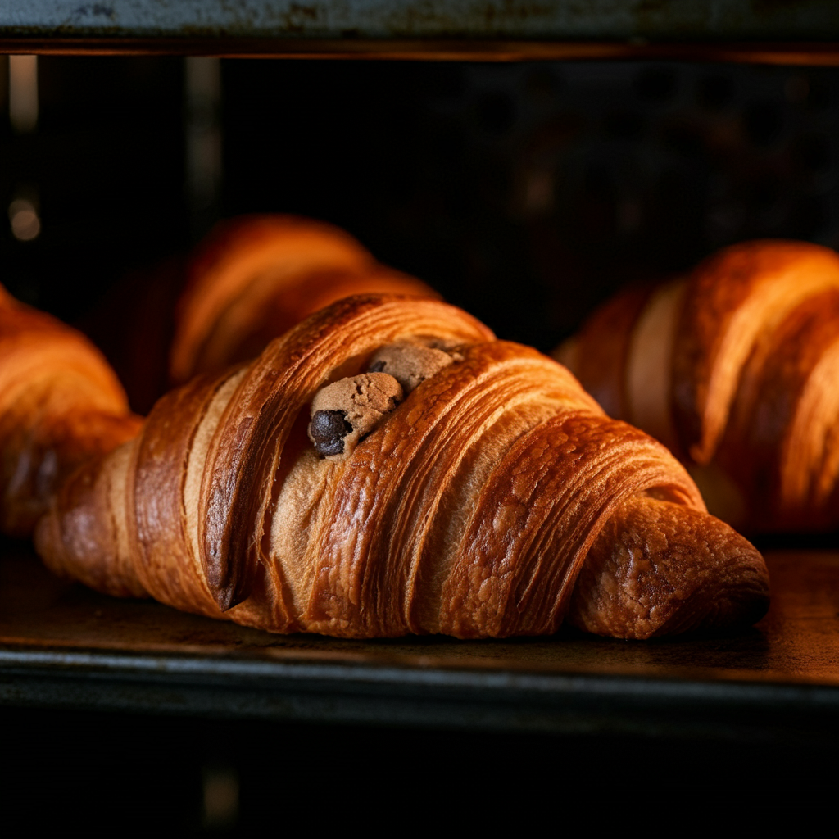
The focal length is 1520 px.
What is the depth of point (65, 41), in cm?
29.0
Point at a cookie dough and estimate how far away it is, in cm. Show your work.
Position in the image: (351, 411)
Edges: (313, 443), (392, 377)
Span in the image = √((392 − 313)² + (443 − 377)²) = 103 px
Real span ≈ 2.1 cm
Distance from the camera = focal length × real span ÷ span in the image = 1520 × 2.1 ÷ 103 = 31.0 cm
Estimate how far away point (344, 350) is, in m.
0.320
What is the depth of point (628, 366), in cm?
41.2
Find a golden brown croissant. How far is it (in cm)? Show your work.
Position in the image: (404, 496)
Edges: (76, 472), (761, 557)
Span in the image = √((761 − 76)² + (557 − 472)²) = 690 px
Real span ≈ 14.0 cm
Distance from the camera = focal length × real span ÷ span in the image = 1520 × 14.0 ÷ 690 = 30.8 cm
